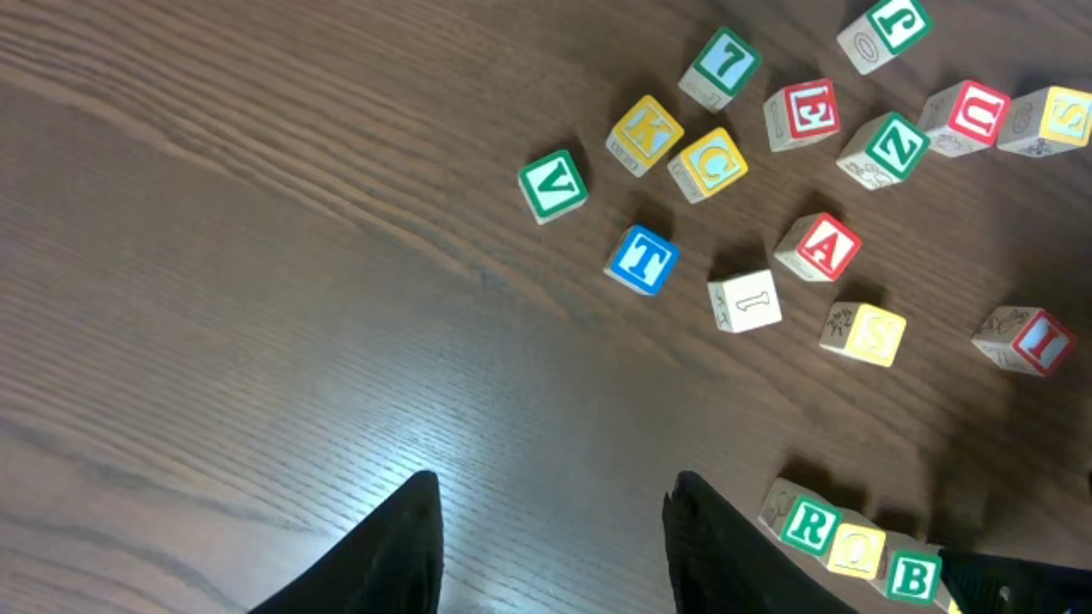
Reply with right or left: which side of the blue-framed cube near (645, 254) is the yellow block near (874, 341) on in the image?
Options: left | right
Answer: right
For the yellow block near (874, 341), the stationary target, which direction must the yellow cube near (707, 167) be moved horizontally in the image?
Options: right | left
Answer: right
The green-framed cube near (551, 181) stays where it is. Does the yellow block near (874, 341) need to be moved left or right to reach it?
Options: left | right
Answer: left
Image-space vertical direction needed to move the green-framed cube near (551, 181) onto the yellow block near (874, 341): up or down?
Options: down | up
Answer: down
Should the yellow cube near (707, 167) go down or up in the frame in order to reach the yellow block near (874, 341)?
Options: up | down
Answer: down
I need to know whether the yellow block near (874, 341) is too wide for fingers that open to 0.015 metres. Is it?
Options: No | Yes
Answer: Yes
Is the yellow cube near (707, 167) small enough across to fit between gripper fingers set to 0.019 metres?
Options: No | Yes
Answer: No
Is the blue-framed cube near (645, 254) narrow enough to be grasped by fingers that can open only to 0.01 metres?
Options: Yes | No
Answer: No
